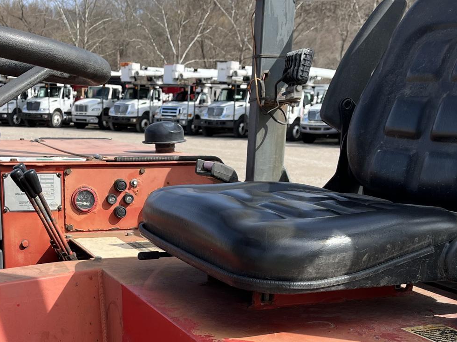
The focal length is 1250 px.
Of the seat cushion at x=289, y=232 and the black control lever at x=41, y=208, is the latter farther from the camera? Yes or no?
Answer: Yes
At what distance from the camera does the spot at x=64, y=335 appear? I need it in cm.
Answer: About 191.9 cm
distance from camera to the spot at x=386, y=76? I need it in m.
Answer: About 2.078 m
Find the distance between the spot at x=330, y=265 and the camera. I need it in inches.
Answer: About 62.6 in
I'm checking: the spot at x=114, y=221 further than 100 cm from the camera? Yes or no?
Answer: Yes
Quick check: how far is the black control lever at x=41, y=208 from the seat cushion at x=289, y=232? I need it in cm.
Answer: About 83.3 cm
